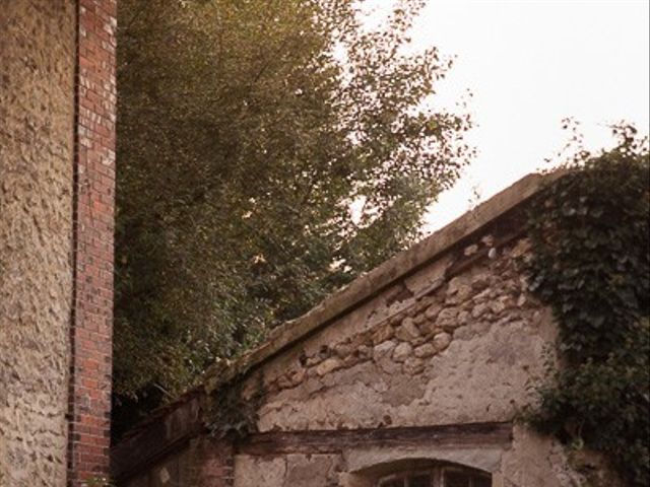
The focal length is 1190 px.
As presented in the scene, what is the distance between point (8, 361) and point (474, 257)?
361 cm

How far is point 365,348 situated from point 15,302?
2.81m

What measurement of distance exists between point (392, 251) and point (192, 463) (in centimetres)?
927

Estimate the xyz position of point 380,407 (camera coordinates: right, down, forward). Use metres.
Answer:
(0.45, 1.32, 9.57)

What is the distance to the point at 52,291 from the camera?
9.51 meters

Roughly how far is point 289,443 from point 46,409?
6.91 ft

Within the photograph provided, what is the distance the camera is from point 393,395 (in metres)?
9.49

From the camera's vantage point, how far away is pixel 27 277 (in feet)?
30.3

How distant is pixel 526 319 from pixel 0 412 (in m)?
3.93

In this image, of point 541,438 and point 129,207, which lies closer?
point 541,438

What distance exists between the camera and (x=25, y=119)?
30.8 ft

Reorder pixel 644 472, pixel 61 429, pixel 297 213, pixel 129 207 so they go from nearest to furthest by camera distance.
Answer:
pixel 644 472 < pixel 61 429 < pixel 129 207 < pixel 297 213

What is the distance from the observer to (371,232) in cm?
1955

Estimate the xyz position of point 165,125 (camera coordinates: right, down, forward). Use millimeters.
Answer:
(-1929, -1427, 14297)

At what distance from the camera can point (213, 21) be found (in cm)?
1518

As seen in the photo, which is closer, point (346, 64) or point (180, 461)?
point (180, 461)

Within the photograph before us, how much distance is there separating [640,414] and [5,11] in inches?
221

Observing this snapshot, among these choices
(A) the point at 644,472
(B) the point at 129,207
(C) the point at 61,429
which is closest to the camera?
(A) the point at 644,472

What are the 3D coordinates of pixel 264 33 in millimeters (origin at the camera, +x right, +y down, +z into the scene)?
(-788, -2736, 15469)

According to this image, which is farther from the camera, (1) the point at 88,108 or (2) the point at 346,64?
(2) the point at 346,64

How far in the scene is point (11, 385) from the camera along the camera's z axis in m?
8.88

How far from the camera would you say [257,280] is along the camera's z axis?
57.0 feet

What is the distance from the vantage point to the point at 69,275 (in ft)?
32.0
